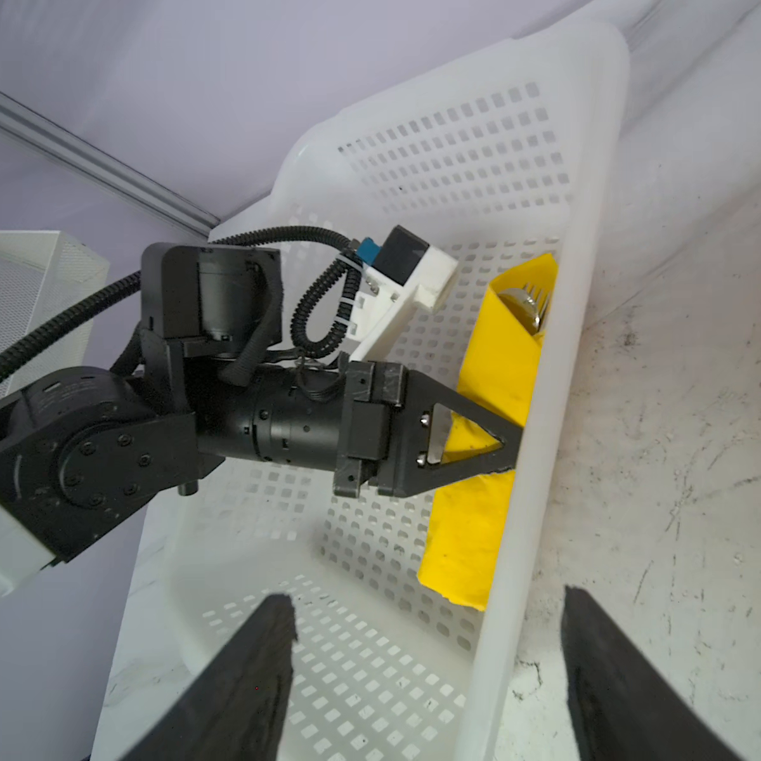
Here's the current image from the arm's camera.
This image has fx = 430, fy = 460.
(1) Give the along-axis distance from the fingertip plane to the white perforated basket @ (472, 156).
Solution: around 24.5 cm
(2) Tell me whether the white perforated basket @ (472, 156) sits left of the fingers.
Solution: no
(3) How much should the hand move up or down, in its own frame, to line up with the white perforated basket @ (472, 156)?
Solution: up by 7.8 cm
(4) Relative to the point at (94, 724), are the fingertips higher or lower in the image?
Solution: higher
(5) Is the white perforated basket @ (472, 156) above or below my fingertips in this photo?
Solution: above
